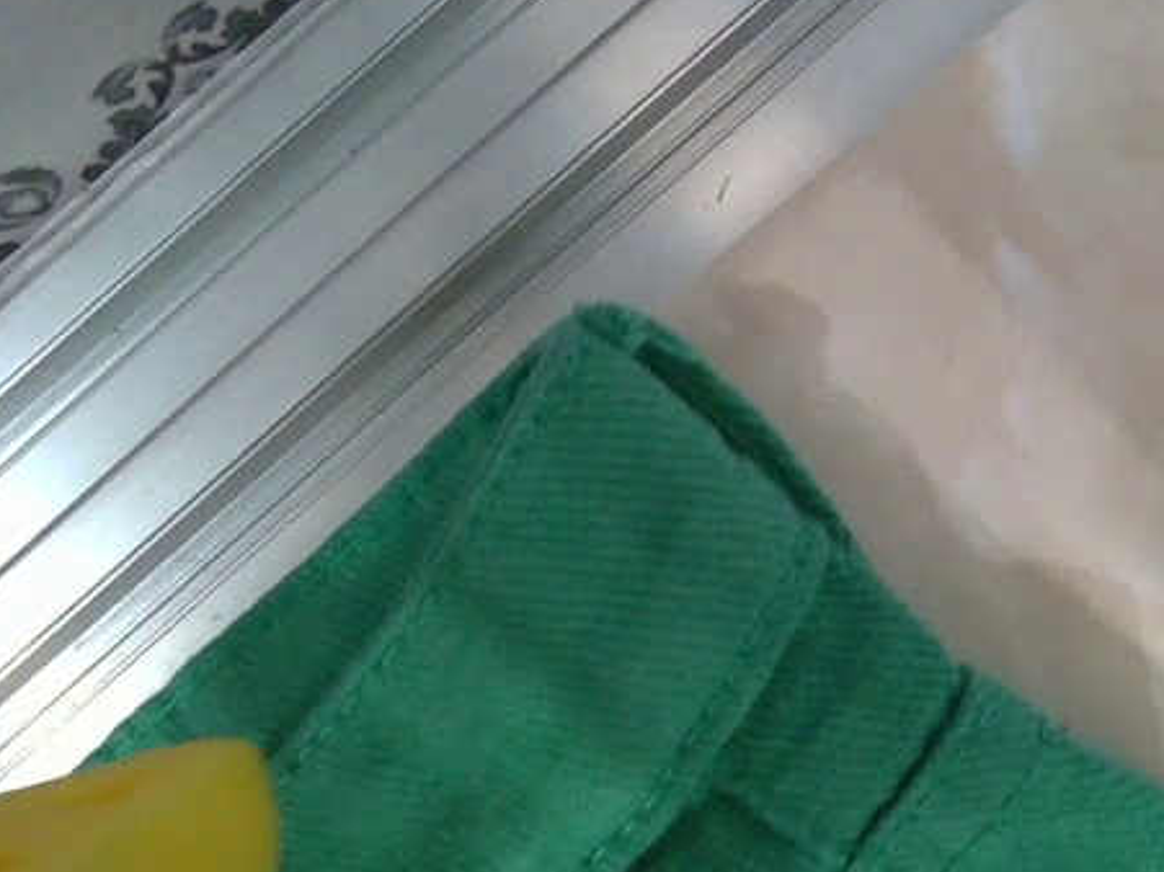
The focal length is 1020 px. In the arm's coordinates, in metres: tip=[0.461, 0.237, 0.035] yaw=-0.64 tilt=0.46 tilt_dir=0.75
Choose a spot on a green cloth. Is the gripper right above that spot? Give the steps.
Green cloth: pixel (625, 754)
Going straight down, the gripper lands at: (740, 777)
Offset right in the image: about -0.012 m
Offset up in the image: about 0.002 m
Image right, in the arm's axes = (cos(yaw), sin(yaw)) = (cos(-0.64), sin(-0.64)) = (0.802, -0.597)
Image up, in the arm's axes = (-sin(yaw), cos(yaw)) = (0.597, 0.802)
Move = offset right * image right + offset up * image up = -0.012 * (0.802, -0.597) + 0.002 * (0.597, 0.802) = (-0.008, 0.009) m
Target = tip + move = (0.461, 0.237) + (-0.008, 0.009) = (0.453, 0.246) m
Distance to move = sqrt((-0.008)^2 + 0.009^2) = 0.012 m
Lined up (within 0.02 m)? 0.012 < 0.02, so yes
